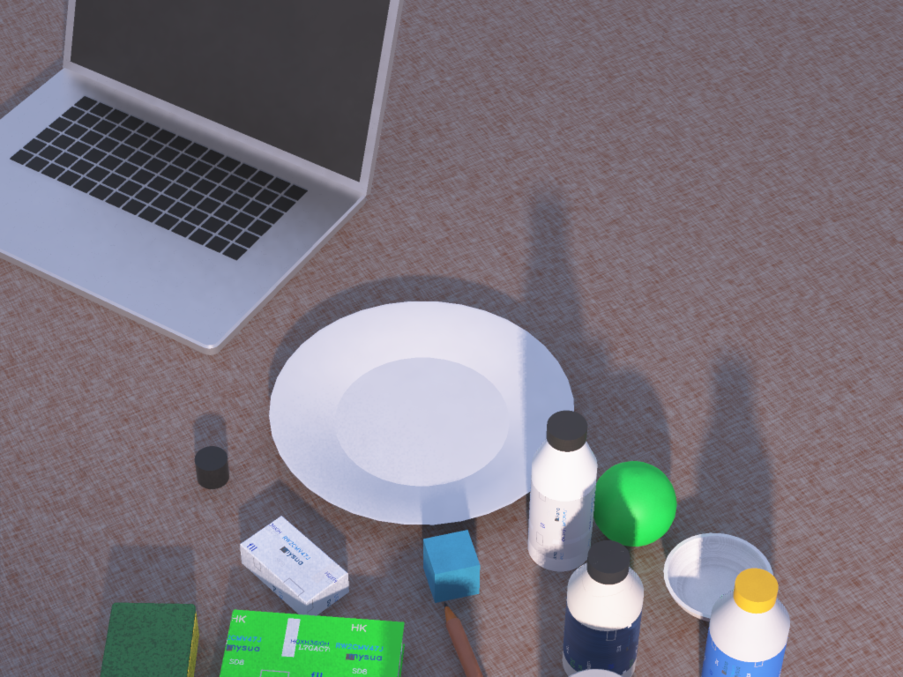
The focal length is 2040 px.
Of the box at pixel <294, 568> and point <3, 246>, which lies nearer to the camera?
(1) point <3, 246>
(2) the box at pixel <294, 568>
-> (2) the box at pixel <294, 568>
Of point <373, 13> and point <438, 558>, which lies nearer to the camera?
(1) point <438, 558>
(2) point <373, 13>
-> (1) point <438, 558>
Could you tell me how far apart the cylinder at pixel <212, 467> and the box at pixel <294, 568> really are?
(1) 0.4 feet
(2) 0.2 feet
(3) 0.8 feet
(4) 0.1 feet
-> (1) 0.4 feet
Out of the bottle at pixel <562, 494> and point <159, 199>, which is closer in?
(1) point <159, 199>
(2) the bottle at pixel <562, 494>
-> (2) the bottle at pixel <562, 494>
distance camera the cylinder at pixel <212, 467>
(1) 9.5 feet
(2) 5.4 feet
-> (2) 5.4 feet
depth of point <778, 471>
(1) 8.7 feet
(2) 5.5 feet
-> (2) 5.5 feet
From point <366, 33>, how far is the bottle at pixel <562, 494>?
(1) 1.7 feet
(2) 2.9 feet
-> (1) 1.7 feet
